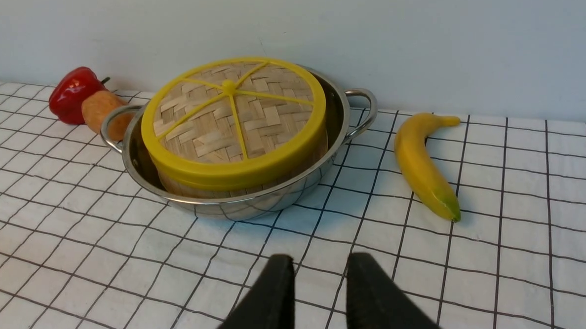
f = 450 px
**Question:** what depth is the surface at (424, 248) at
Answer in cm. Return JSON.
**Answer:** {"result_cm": 46.5}

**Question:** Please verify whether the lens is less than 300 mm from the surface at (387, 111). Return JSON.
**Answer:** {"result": false}

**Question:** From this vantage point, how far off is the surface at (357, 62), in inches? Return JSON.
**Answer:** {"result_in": 24.5}

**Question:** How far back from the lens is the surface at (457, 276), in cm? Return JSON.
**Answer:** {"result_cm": 43.7}

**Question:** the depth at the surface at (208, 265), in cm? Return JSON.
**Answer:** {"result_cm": 48.8}

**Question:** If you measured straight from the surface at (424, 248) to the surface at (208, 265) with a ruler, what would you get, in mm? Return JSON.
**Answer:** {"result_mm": 232}

